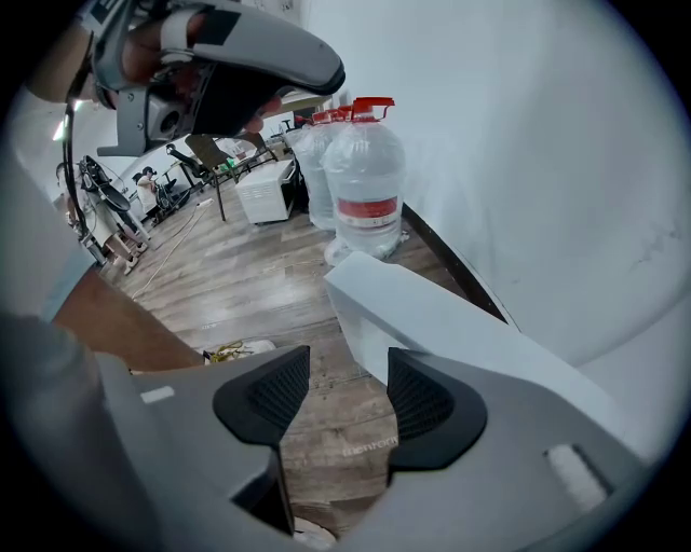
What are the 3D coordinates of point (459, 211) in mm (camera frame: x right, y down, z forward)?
(357, -183, 433)

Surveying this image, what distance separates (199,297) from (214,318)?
0.676ft

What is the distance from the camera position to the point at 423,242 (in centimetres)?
66.0

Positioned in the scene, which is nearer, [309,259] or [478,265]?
[478,265]

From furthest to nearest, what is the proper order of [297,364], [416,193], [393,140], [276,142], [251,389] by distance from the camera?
[276,142] > [416,193] > [393,140] > [297,364] > [251,389]

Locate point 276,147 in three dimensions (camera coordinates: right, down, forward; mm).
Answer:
(-1341, -2448, 2650)

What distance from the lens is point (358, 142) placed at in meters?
0.366

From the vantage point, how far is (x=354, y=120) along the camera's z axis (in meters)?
0.348

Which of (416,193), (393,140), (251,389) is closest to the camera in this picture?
(251,389)

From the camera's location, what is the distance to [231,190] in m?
1.700

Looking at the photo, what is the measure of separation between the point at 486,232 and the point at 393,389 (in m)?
0.476

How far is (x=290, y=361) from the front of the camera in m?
0.078

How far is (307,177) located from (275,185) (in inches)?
9.37

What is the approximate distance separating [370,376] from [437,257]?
19.46 inches

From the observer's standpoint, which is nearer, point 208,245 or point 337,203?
point 337,203

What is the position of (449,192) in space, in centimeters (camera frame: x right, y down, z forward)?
(33.9, -25.2, 44.5)

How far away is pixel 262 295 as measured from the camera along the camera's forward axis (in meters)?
0.589

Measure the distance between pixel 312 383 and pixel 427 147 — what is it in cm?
83.2

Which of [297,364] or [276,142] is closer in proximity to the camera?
[297,364]

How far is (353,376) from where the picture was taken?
38.2 centimetres

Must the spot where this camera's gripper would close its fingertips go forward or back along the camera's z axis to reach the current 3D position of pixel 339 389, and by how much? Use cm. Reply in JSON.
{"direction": "forward", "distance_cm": 25.8}

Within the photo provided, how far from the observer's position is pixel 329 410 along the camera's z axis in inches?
13.14

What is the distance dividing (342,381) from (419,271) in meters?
0.443

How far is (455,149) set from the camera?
0.356 metres

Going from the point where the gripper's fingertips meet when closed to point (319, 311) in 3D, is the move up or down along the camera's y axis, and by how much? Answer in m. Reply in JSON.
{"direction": "down", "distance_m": 0.080}

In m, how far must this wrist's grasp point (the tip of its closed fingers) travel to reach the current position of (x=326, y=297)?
0.450

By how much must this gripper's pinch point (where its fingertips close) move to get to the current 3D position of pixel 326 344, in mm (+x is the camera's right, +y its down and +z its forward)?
(-45, 162, 341)
